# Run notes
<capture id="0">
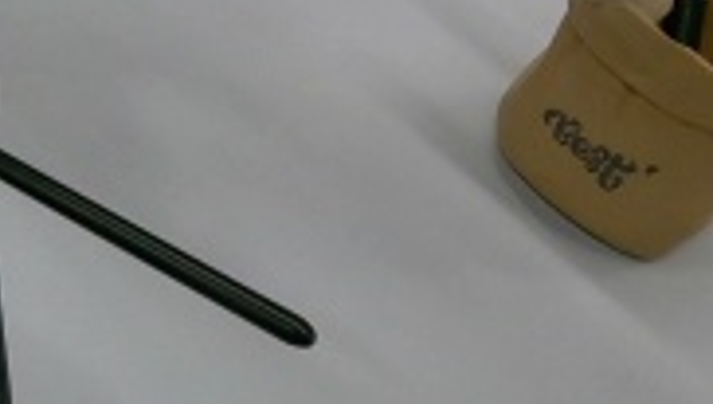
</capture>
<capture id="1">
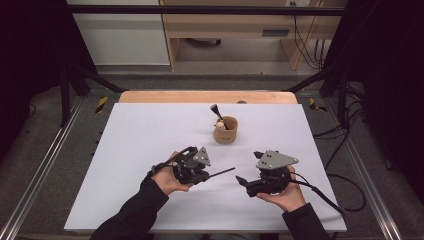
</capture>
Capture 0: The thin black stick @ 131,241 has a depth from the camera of 16.4 cm.
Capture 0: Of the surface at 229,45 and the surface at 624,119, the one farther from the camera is the surface at 229,45.
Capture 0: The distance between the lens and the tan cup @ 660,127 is 25.1 cm.
